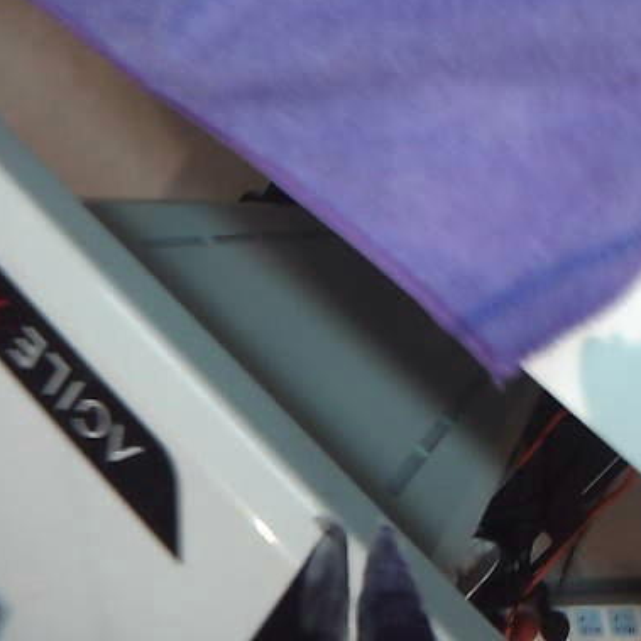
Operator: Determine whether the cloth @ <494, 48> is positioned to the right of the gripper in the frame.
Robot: yes
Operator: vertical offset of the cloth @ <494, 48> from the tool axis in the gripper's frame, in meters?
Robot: 0.020 m up
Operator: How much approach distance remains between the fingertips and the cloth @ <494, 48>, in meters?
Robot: about 0.127 m
